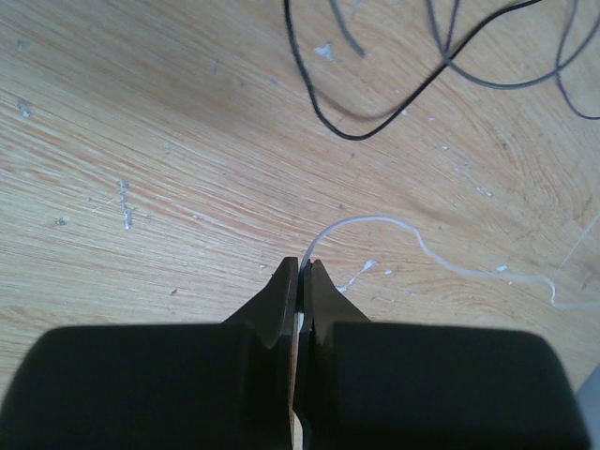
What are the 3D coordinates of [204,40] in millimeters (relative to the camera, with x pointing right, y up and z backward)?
(-42, 82, -163)

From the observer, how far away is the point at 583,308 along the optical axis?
53.3 cm

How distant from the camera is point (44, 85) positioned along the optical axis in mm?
144

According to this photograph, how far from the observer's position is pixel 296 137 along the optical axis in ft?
0.670

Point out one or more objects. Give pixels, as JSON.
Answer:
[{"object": "whitish wire", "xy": [375, 218]}]

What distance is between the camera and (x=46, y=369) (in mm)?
33

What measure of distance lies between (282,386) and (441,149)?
0.789ft

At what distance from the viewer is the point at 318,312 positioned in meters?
0.088

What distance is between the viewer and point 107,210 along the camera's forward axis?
175mm

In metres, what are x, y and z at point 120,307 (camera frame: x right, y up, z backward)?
(-0.097, -0.045, -0.199)

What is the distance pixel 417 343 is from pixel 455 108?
0.825ft

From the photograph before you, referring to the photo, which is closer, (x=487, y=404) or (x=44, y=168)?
(x=487, y=404)

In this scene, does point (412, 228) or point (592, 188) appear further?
point (592, 188)

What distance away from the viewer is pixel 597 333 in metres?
0.612

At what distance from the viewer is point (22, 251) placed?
166mm

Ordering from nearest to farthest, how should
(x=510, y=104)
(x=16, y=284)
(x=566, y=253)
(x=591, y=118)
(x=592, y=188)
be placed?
(x=16, y=284)
(x=510, y=104)
(x=591, y=118)
(x=592, y=188)
(x=566, y=253)

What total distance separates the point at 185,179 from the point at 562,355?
0.662m
